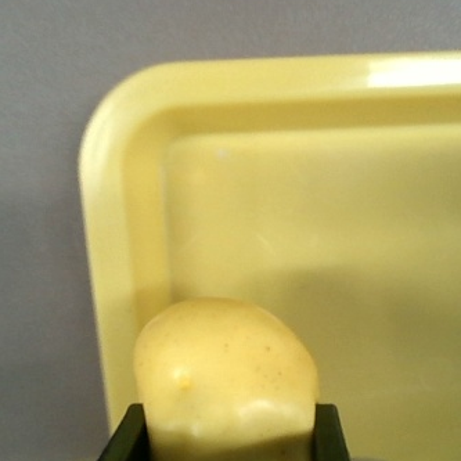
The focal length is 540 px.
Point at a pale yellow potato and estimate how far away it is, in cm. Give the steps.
Location: (224, 421)
Endpoints: (150, 438), (312, 438)
Size in the image = 312 - 150 = 162 px
True size ≈ 4.3 cm
Depth = focal length · true size / size in the image = 540 · 4.3 / 162 = 14.3 cm
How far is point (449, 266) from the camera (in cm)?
22.4
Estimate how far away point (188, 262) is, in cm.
21.8
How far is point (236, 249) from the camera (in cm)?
21.8
